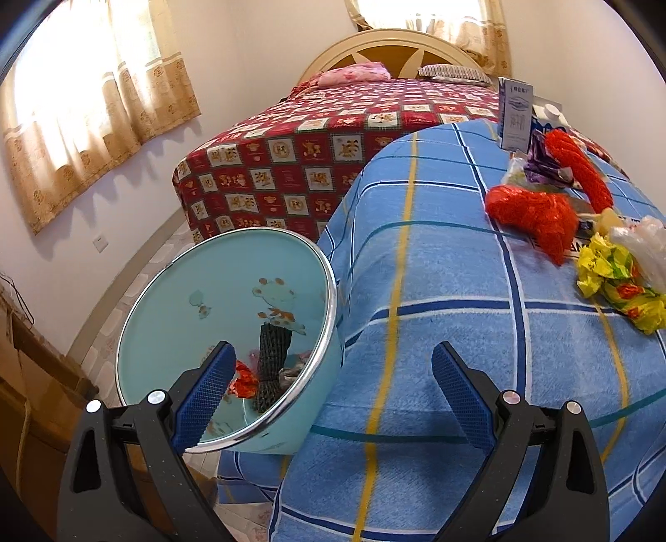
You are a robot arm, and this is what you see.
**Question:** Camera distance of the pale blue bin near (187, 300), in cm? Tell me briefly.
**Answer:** The range from the camera to the pale blue bin near (187, 300) is 27.3 cm.

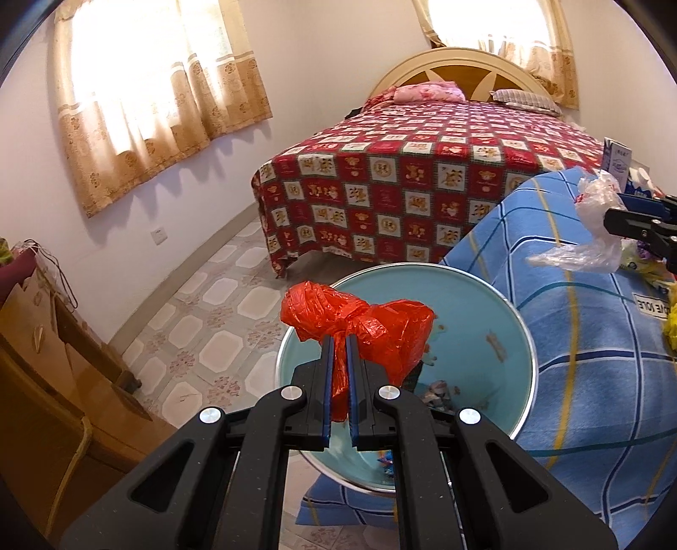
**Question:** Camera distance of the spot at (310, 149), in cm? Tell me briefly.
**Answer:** The range from the camera to the spot at (310, 149) is 81.8 cm.

